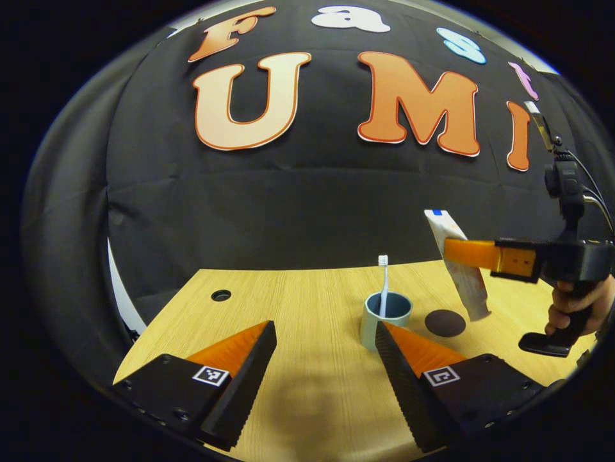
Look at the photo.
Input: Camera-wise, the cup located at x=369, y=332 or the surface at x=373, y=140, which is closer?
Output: the cup located at x=369, y=332
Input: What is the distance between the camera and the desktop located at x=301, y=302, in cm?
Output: 47.8 cm
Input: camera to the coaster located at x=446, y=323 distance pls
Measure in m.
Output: 0.328 m
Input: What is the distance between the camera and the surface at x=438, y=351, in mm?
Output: 82 mm
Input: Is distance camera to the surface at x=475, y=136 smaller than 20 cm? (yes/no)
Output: no
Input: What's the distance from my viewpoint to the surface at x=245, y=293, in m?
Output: 0.514 m
